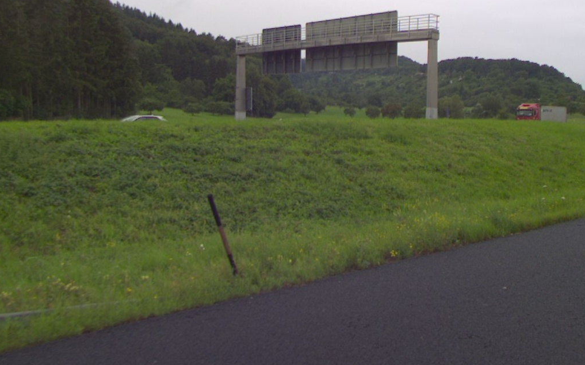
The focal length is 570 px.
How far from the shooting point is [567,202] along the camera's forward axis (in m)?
12.4

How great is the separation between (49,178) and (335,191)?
5.59m

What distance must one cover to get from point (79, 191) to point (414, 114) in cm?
1959

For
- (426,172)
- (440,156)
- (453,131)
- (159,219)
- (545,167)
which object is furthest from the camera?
(453,131)

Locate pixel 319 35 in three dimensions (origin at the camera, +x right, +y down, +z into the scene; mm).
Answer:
(2242, -11718, 46518)

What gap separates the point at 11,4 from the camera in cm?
6410

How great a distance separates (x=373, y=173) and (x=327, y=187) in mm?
2117

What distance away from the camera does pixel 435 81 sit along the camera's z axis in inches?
1524

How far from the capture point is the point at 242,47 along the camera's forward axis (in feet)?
168

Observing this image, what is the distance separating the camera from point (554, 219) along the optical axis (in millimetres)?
9962

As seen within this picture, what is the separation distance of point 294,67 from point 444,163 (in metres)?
33.5

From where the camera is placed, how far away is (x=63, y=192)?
9032 millimetres

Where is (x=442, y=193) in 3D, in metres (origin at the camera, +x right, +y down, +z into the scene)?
(3.59, 0.24, 13.92)

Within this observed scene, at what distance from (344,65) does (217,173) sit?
3537cm

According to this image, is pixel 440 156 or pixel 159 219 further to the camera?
pixel 440 156

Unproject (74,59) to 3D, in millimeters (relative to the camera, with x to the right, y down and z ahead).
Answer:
(-29353, -15860, 74785)

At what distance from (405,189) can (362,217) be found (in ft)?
9.54

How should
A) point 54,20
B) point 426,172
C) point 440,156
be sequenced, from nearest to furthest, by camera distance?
point 426,172
point 440,156
point 54,20

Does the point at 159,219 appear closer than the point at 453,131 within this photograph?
Yes

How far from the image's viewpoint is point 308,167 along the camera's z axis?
1293 centimetres

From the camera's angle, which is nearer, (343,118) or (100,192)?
(100,192)

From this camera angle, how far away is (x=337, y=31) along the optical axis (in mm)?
45245

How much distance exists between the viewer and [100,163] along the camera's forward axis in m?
10.4
